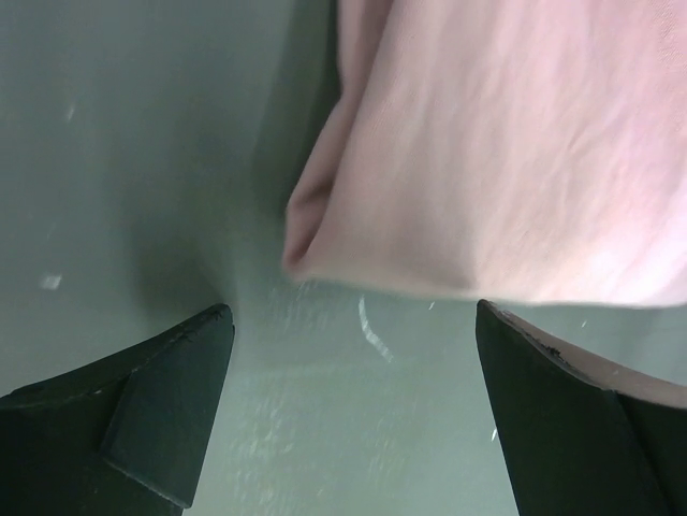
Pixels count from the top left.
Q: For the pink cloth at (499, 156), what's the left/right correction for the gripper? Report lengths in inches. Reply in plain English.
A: The horizontal offset in the image from the tool tip to the pink cloth at (499, 156) is 1.8 in to the right.
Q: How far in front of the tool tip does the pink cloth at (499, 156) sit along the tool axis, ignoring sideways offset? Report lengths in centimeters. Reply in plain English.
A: Measured along the approach axis, the fingertips are short of the pink cloth at (499, 156) by 2.7 cm.
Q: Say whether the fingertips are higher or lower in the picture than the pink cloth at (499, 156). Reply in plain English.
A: The fingertips are lower in the picture.
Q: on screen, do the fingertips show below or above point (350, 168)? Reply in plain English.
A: The fingertips appear below point (350, 168) in the 2D image.
